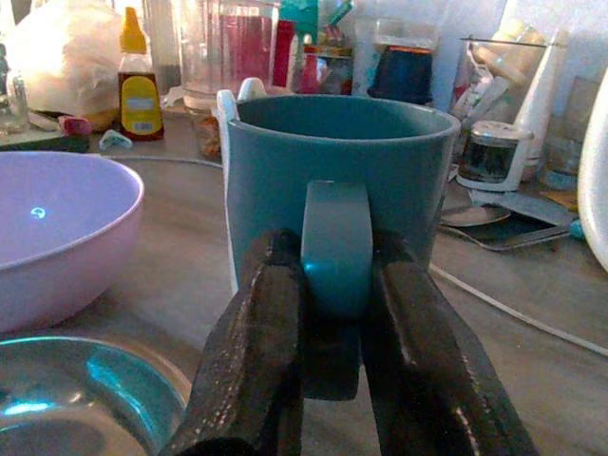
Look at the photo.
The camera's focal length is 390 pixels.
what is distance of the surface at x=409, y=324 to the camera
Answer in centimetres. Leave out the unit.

6.1

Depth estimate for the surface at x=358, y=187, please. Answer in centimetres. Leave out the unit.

9.5

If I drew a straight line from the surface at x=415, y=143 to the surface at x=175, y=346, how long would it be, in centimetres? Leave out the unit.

14.6

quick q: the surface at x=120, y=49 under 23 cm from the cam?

No.

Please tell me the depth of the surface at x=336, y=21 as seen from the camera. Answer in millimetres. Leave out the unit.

544

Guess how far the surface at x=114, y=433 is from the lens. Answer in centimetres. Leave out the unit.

14.0

